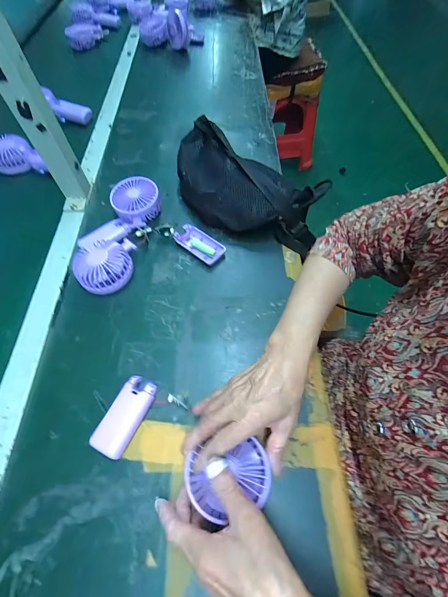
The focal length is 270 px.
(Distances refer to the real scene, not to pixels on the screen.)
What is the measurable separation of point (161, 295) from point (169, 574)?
13.23 inches

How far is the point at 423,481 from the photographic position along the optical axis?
0.211 meters

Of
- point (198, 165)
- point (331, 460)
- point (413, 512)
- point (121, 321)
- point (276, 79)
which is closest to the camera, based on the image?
point (413, 512)

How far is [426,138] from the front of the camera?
2150mm

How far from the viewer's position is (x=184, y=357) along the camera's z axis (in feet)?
1.270

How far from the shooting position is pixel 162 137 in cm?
70.5

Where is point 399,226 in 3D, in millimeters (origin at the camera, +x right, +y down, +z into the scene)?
(179, -73, 273)

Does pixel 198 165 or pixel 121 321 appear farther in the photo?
pixel 198 165

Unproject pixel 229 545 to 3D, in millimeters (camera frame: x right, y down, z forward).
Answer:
(4, 203, 222)

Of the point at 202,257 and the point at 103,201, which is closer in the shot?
the point at 202,257

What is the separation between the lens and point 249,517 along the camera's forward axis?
0.226 meters

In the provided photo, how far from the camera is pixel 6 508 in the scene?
0.305 meters

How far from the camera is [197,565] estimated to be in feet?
0.728

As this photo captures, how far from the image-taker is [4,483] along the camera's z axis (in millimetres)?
315

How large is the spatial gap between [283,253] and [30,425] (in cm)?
44.8

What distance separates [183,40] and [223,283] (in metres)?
0.973

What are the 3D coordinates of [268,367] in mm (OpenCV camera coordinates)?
(49, 75, 292)

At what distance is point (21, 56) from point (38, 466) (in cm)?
53.7

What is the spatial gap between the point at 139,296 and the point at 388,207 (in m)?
0.367

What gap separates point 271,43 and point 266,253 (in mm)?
1308

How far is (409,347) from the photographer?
248 mm

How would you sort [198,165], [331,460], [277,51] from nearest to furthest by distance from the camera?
[331,460]
[198,165]
[277,51]

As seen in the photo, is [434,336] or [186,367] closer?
[434,336]
